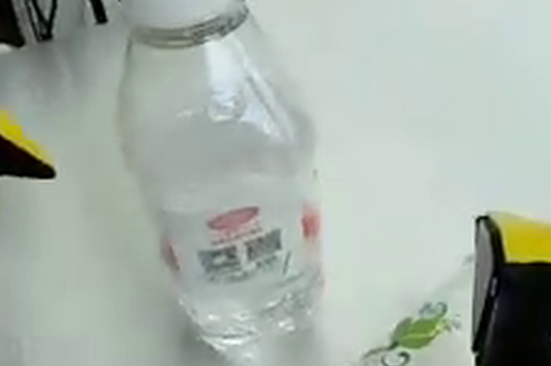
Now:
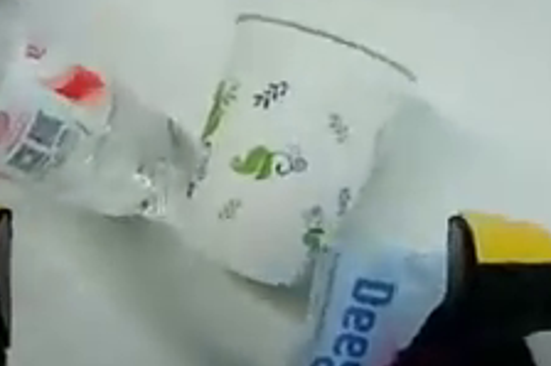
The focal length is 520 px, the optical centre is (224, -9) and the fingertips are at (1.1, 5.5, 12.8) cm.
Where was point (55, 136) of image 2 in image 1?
[264, 256]
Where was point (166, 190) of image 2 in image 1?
[263, 338]
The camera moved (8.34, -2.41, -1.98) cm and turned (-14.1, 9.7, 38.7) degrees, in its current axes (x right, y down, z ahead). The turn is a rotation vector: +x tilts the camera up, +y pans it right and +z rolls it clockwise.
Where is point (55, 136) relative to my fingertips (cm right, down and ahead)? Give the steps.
In image 1: (264, 256)
Lens distortion: too large to triangulate
Depth by eye ~ 17.3 cm
Right of the camera ~ -6.0 cm
Down from the camera ~ 5.2 cm
From the fingertips = (right, down, depth) - fingertips = (-6.0, 5.2, 17.3) - (1.1, 5.5, 12.8) = (-7.1, -0.3, 4.5) cm
Between the fingers? no
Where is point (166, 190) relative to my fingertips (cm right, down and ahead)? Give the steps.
In image 1: (263, 338)
Lens distortion: too large to triangulate
Depth by eye ~ 22.2 cm
Right of the camera ~ -2.6 cm
Down from the camera ~ 9.0 cm
From the fingertips = (right, down, depth) - fingertips = (-2.6, 9.0, 22.2) - (1.1, 5.5, 12.8) = (-3.7, 3.5, 9.4) cm
Between the fingers? no
